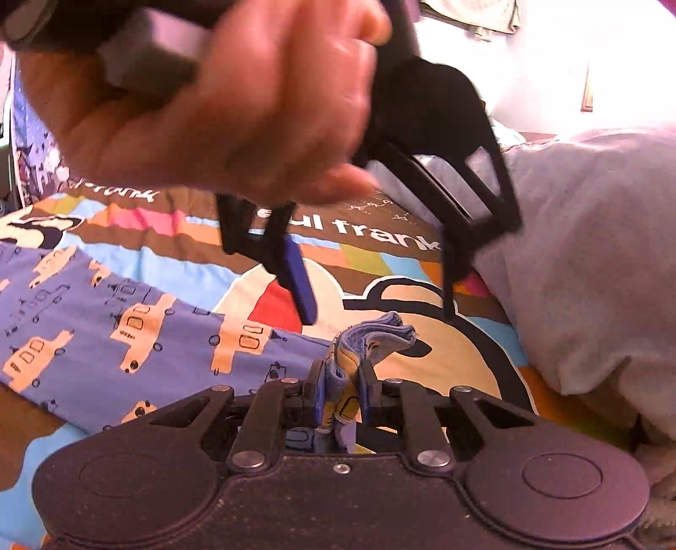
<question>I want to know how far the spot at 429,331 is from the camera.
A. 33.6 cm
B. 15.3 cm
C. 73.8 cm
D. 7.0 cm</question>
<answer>A</answer>
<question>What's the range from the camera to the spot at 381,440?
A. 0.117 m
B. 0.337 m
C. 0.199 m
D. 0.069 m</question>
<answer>C</answer>
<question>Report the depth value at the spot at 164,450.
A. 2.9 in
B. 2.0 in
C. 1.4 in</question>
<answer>B</answer>
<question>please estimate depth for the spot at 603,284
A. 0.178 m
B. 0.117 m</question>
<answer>A</answer>
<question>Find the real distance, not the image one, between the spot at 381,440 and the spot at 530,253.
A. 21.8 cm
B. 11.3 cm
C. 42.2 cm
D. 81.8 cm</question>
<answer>A</answer>
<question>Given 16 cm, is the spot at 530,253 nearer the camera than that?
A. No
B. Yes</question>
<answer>A</answer>
